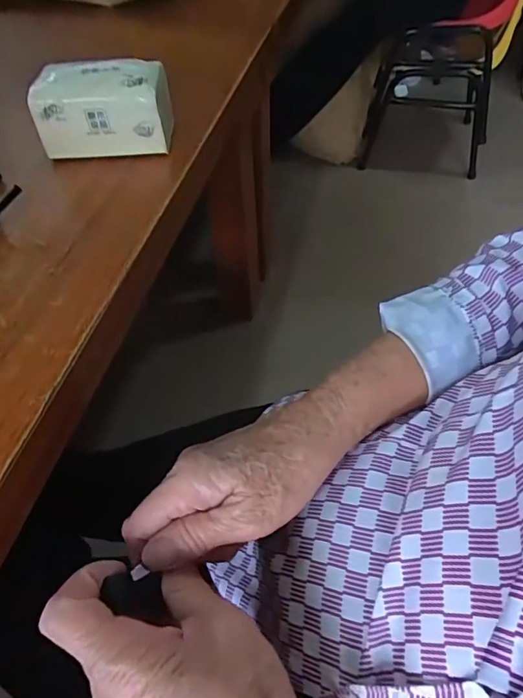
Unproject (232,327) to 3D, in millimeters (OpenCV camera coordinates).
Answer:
(-70, -50, 1147)

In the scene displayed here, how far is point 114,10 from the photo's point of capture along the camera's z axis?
33.91 inches

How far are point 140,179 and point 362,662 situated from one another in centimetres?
50.0

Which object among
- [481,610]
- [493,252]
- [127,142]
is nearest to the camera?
[481,610]

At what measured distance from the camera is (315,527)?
26.2 centimetres

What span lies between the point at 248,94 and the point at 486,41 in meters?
0.829

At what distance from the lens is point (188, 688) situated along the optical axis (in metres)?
0.188

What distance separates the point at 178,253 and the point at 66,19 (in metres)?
0.477

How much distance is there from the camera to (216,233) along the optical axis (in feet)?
3.570

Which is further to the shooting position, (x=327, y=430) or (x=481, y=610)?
(x=327, y=430)

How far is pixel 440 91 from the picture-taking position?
1.781m

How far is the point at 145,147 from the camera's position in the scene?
1.729 feet

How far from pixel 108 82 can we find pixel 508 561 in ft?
1.720

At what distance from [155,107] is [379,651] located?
0.498m

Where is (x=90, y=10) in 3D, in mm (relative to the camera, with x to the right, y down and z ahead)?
(-306, -606, 861)

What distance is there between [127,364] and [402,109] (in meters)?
1.075

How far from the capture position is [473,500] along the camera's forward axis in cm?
20.6

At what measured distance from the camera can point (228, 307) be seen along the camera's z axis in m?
1.227

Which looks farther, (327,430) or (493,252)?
(493,252)

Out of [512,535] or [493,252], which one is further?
[493,252]

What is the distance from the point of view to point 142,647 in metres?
0.197

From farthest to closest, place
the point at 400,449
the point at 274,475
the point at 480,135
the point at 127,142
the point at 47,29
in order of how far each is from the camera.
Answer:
the point at 480,135 > the point at 47,29 > the point at 127,142 > the point at 400,449 > the point at 274,475

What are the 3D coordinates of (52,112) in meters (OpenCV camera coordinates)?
(-0.214, -0.242, 0.494)
